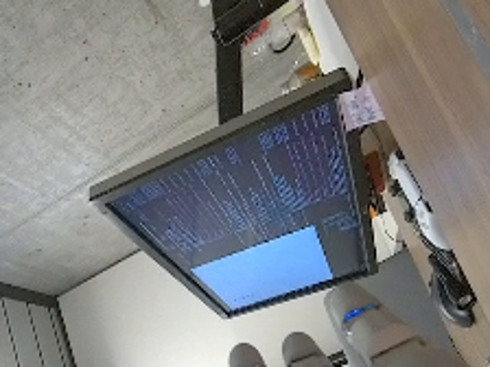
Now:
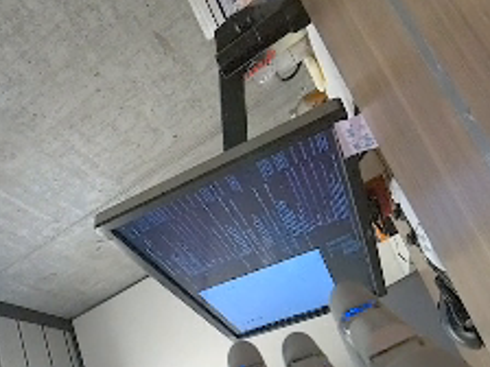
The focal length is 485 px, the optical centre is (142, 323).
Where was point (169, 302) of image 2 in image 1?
[159, 279]
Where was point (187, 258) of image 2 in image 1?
[181, 234]
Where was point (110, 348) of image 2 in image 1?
[96, 326]
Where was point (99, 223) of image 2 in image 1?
[93, 197]
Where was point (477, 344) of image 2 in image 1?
[472, 320]
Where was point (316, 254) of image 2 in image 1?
[311, 231]
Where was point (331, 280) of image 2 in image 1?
[325, 260]
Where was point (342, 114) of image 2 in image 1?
[346, 85]
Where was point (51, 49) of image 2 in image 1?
[38, 13]
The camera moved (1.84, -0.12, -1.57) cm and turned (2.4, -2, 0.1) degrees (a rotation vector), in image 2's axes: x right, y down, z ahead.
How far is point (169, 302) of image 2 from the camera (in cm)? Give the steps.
In image 1: (159, 279)
Lens distortion: small
With the camera's turn undone = (159, 279) rotated by (-2.4, 2, -0.1) degrees = (176, 299)
Shift in x = 176 - 169 = 7 px, too small to triangulate
Depth ≈ 264.3 cm
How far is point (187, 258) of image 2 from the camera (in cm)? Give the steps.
In image 1: (181, 234)
Lens distortion: small, but non-square pixels can throw off triangulation
Depth ≈ 87.1 cm
